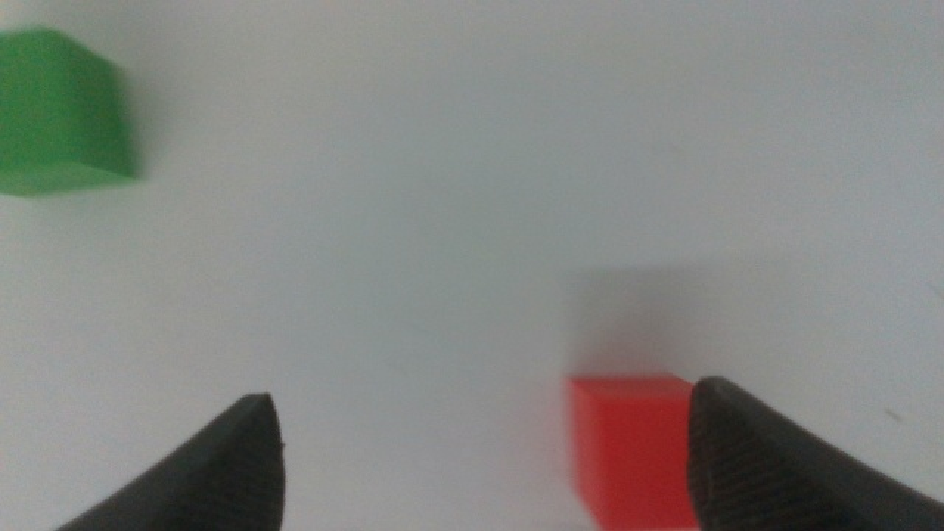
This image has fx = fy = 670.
Could you work out how far sideways the hand must move to line up with the red cube seen at (630, 410)?
Answer:
right 5.1 cm
Is the green cube seen at (64, 126) leftward or rightward of the gripper?
Answer:
left
From the gripper's perspective, how far above or below its aim is the green cube seen at (64, 126)?
Answer:
up 3.1 cm
Along the approach axis only, how far from the fingertips to the red cube seen at (630, 410)?
Answer:
~9.8 cm
How far away does the green cube seen at (64, 126) sit from the point where this was shot?
Answer:
~25.0 cm
